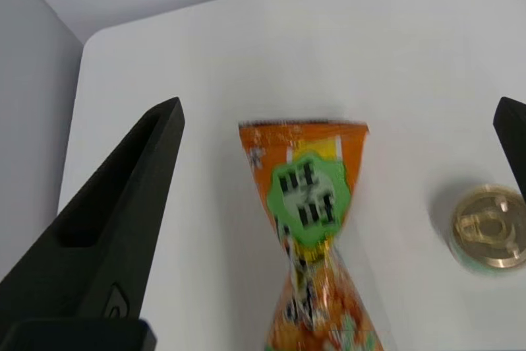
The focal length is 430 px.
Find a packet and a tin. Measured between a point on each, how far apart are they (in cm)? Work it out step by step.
Packet: pixel (309, 223), depth ≈ 29.8 cm
Tin: pixel (494, 227), depth ≈ 31.7 cm
Difference across the image ≈ 13.8 cm
Depth difference = 31.7 - 29.8 = 1.9 cm
Distance = √(difference across the image² + depth difference²) = √(13.8² + 1.9²) = 13.9 cm
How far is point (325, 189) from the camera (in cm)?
31.0
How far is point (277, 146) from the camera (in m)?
0.325
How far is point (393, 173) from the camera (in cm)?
38.8
